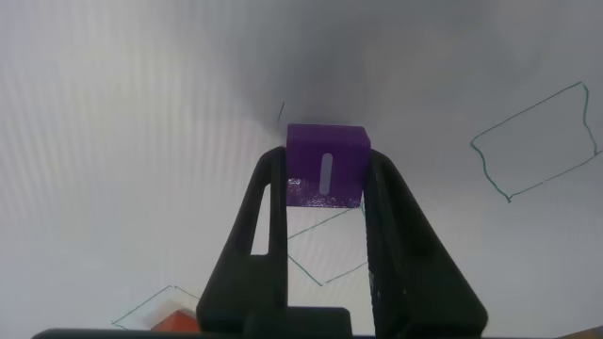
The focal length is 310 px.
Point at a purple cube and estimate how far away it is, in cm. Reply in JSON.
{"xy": [327, 149], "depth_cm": 11.1}
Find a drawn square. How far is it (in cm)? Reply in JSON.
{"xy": [539, 145], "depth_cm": 14.6}
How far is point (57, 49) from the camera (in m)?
0.111
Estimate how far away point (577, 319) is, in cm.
22.5
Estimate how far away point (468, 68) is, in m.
0.125
